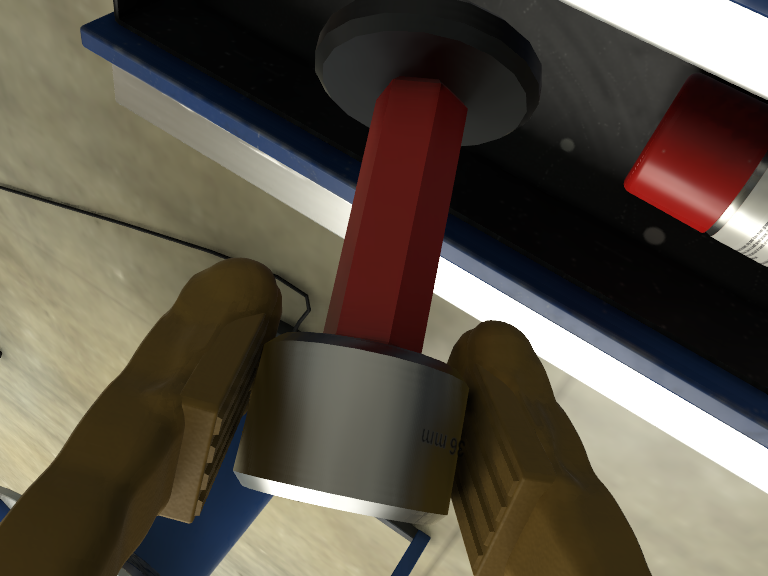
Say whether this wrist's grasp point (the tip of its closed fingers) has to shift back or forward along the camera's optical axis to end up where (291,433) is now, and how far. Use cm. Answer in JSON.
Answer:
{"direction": "back", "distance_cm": 3.1}

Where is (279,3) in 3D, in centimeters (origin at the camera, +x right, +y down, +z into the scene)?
(-6.9, -18.8, 47.0)

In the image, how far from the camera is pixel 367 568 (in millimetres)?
2927

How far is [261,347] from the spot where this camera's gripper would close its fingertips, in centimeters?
2.1

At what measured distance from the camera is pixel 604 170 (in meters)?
0.417

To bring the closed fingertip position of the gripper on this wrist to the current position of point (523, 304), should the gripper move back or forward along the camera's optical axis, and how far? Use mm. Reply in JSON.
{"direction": "forward", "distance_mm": 271}

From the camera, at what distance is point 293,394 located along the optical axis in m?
0.107

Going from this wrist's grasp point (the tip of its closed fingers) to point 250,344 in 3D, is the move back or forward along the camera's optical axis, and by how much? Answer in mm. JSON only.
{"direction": "back", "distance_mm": 25}

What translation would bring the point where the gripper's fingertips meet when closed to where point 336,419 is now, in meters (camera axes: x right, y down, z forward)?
(-0.002, 0.005, -0.032)

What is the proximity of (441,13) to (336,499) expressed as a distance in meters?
0.079

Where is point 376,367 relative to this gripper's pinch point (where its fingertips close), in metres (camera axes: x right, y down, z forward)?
(0.004, -0.002, -0.030)

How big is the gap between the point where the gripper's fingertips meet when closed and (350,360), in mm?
30

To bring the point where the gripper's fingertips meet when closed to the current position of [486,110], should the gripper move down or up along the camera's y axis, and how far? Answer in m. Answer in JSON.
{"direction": "up", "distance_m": 0.048}

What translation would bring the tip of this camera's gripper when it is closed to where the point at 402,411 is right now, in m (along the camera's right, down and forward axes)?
(0.008, 0.005, -0.030)

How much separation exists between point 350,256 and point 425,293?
15 mm

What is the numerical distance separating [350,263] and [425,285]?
1.4 centimetres

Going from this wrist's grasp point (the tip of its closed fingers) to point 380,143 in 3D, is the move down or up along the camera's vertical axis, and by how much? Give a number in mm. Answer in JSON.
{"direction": "up", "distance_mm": 40}

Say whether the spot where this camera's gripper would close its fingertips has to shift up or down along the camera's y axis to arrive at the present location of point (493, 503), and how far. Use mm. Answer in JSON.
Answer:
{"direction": "down", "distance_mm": 18}

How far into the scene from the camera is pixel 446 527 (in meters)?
2.367

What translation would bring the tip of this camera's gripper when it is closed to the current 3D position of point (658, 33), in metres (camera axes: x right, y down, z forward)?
(0.080, -0.083, 0.057)
